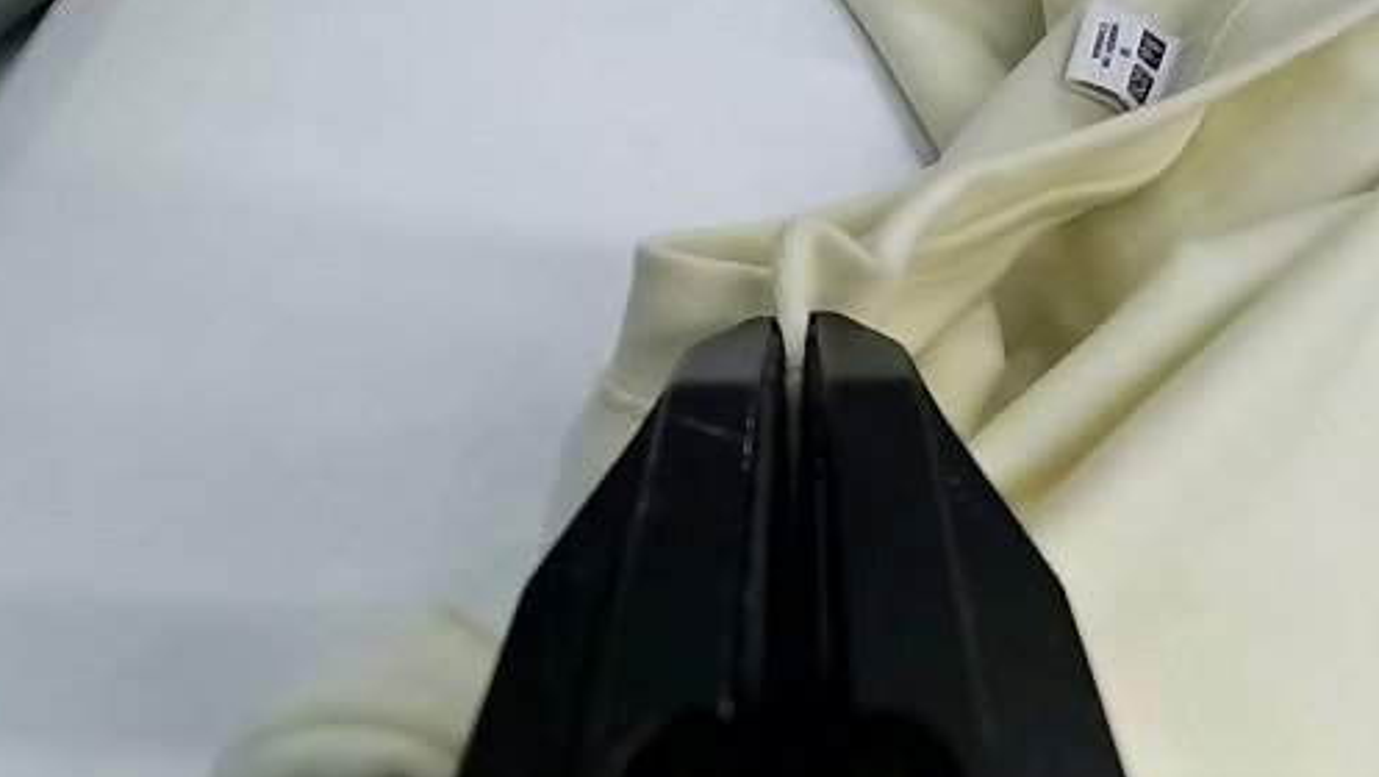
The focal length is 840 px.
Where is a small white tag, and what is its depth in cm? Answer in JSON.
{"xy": [1122, 56], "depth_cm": 14.1}
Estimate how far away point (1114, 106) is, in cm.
13.8
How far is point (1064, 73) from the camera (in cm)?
14.1
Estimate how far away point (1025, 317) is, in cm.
12.0
